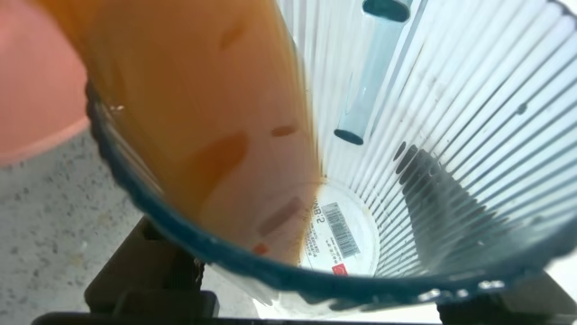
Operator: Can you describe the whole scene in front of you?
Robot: I see a clear, ribbed, cup-like container with a dark teal rim close to my camera, with a barcode label visible at its base and a smooth orange-brown shape across its left part. A pink rounded object is at the left edge, over a speckled grey surface. Black parts that look like my gripper show near the bottom corners.
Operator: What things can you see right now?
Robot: Ribbed clear container, orange-brown object, pink rounded object, barcode label, speckled surface, black gripper parts
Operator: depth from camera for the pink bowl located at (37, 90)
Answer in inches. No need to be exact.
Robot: ~5 in.
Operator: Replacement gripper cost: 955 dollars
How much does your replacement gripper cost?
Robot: 955 dollars
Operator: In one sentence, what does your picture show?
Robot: It shows a close view into a clear ribbed container with a dark teal rim, with an orange-brown shape across it and a speckled surface beyond.
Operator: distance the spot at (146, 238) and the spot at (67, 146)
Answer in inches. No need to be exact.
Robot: ~4 in.
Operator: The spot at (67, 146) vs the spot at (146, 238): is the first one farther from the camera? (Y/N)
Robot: Y.
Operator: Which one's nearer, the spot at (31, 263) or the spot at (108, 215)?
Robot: The spot at (31, 263).
